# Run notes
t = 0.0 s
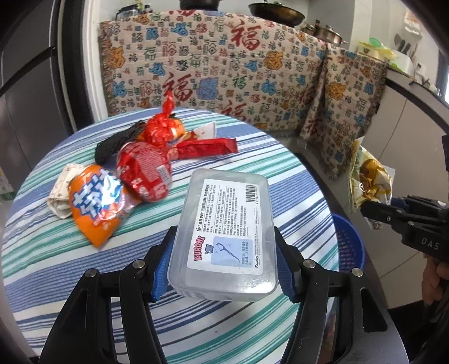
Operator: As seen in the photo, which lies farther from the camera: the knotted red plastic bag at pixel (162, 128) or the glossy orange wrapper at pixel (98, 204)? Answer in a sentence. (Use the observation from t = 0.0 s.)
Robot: Of the pair the knotted red plastic bag at pixel (162, 128) and the glossy orange wrapper at pixel (98, 204), the one farther out is the knotted red plastic bag.
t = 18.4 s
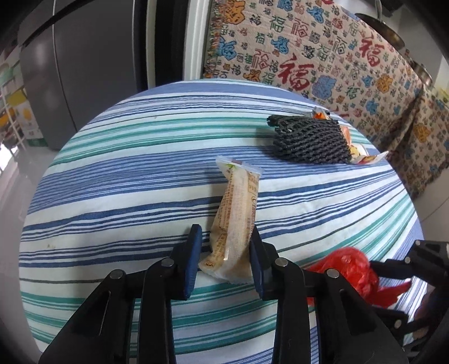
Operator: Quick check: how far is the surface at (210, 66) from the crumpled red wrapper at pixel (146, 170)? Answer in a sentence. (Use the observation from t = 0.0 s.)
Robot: From the surface at (210, 66) to the crumpled red wrapper at pixel (146, 170) it is 53.6 cm.
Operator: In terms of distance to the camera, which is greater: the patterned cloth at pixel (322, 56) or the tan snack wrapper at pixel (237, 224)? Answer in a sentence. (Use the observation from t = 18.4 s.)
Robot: Of the patterned cloth at pixel (322, 56) and the tan snack wrapper at pixel (237, 224), the one sitting further away is the patterned cloth.
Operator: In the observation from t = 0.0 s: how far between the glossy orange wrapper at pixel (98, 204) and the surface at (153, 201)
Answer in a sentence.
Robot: The glossy orange wrapper at pixel (98, 204) and the surface at (153, 201) sit about 8.3 cm from each other.
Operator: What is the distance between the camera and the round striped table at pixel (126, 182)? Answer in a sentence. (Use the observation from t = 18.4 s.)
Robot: The distance between the lens and the round striped table at pixel (126, 182) is 14.4 cm.
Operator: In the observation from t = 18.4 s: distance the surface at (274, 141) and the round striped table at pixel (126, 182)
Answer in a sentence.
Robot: The surface at (274, 141) and the round striped table at pixel (126, 182) are 15.5 cm apart.
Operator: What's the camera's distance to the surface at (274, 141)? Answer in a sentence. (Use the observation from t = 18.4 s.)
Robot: From the lens, the surface at (274, 141) is about 17.9 cm away.
